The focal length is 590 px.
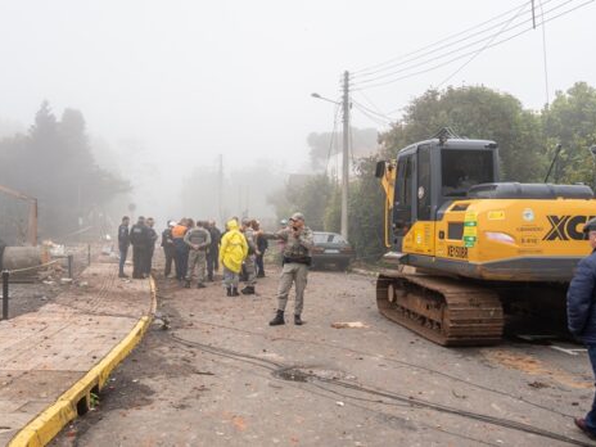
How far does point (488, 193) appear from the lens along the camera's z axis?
7965mm

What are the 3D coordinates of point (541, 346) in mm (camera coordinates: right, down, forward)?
(3278, 1663, 8252)

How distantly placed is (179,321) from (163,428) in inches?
211

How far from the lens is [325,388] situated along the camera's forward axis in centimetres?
572

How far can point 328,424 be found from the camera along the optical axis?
4640 mm

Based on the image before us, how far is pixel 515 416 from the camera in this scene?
5.05m

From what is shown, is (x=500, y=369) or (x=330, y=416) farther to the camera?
(x=500, y=369)

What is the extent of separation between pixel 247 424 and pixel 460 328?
3777mm

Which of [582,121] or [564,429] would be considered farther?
[582,121]

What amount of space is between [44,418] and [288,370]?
2.89 meters

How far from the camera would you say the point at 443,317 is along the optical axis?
26.2ft

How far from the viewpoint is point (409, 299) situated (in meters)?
9.57

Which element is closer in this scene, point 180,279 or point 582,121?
point 180,279

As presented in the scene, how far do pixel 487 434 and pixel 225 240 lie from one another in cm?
895

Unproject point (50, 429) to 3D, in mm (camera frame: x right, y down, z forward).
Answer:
(-1771, 1479, 4080)

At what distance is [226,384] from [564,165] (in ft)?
67.4

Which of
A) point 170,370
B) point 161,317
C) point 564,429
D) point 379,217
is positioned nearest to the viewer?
point 564,429

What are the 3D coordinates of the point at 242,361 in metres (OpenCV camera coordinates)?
(-0.66, 1.61, 6.82)

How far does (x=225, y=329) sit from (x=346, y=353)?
236cm

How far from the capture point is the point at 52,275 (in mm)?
15883

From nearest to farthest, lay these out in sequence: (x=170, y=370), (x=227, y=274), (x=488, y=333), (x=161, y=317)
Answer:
(x=170, y=370), (x=488, y=333), (x=161, y=317), (x=227, y=274)

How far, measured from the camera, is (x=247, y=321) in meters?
9.73

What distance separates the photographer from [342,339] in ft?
27.2
